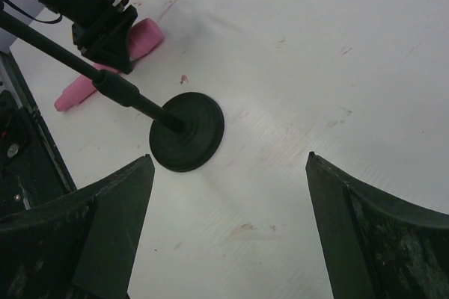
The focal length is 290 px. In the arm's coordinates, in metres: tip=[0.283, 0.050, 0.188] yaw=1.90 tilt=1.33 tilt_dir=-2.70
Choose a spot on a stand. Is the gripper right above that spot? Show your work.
Stand: pixel (186, 131)
Going straight down, the gripper lands at: (304, 211)
Error right in the image ≈ -0.138 m
Error up in the image ≈ 0.105 m
Image right, in the arm's axes = (cos(yaw), sin(yaw)) = (cos(1.90), sin(1.90)) = (-0.323, 0.946)
Image up, in the arm's axes = (-sin(yaw), cos(yaw)) = (-0.946, -0.323)
Move = error right · image right + error up · image up = -0.138 · (-0.323, 0.946) + 0.105 · (-0.946, -0.323) = (-0.055, -0.164) m
Target = tip + move = (0.283, 0.050) + (-0.055, -0.164) = (0.228, -0.114) m
Distance to move = √((-0.055)² + (-0.164)²) = 0.173 m
Lined up (within 0.02 m)? 0.173 ≥ 0.02, so no
